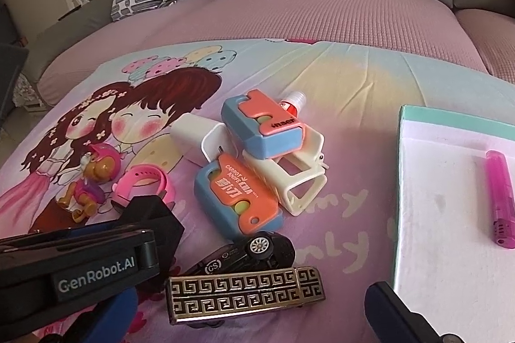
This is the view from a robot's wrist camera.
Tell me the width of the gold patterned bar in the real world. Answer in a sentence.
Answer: It's about 2.0 centimetres across.
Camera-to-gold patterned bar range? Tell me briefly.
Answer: Roughly 11.5 centimetres.
